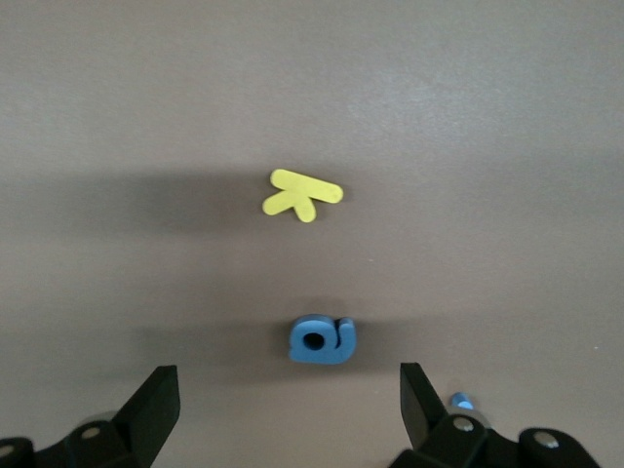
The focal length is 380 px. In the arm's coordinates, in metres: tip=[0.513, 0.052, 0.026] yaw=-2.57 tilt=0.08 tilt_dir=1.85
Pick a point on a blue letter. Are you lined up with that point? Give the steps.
Blue letter: pixel (323, 339)
Where the gripper would land: (293, 342)
Error right in the image: about 0.015 m
Error up in the image: about -0.001 m
Image right, in the arm's axes = (cos(yaw), sin(yaw)) = (cos(-2.57), sin(-2.57)) = (-0.841, -0.541)
Image up, in the arm's axes = (-sin(yaw), cos(yaw)) = (0.541, -0.841)
Move = error right * image right + error up * image up = 0.015 * (-0.841, -0.541) + (-0.001) * (0.541, -0.841) = (-0.013, -0.007) m
New position = tip + move = (0.513, 0.052) + (-0.013, -0.007) = (0.500, 0.045) m
Distance to move = sqrt((-0.013)^2 + (-0.007)^2) = 0.015 m
Lined up (within 0.02 m)? 0.015 < 0.02, so yes
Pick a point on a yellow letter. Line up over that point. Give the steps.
Yellow letter: pixel (301, 194)
Where the gripper would land: (293, 342)
Error right in the image: about 0.005 m
Error up in the image: about 0.075 m
Image right, in the arm's axes = (cos(yaw), sin(yaw)) = (cos(-2.57), sin(-2.57)) = (-0.841, -0.541)
Image up, in the arm's axes = (-sin(yaw), cos(yaw)) = (0.541, -0.841)
Move = error right * image right + error up * image up = 0.005 * (-0.841, -0.541) + 0.075 * (0.541, -0.841) = (0.036, -0.066) m
New position = tip + move = (0.513, 0.052) + (0.036, -0.066) = (0.549, -0.014) m
Distance to move = sqrt(0.036^2 + (-0.066)^2) = 0.075 m
Lined up before moving (within 0.02 m)? 0.075 >= 0.02, so no
